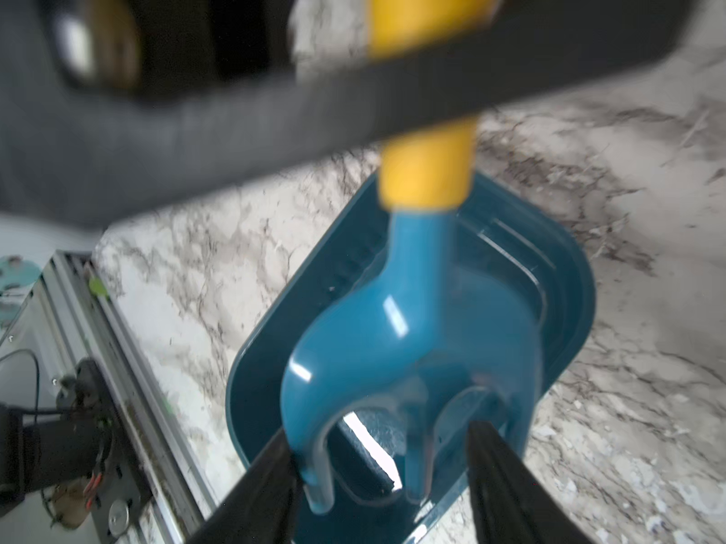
point-to-point distance the spot at (722, 426)–the marble table seen at (670, 235) (metres) = 0.11
measured distance the spot at (675, 114) to the spot at (669, 473) (metres) = 0.22
the spot at (189, 237) compared to the spot at (669, 473), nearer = spot at (669, 473)
the spot at (675, 114) to the spot at (722, 426) depth separation (metres) = 0.04
depth order the spot at (617, 375) vs the spot at (134, 472) - farther = spot at (134, 472)
camera range to the marble table seen at (670, 235) (metres) = 0.19
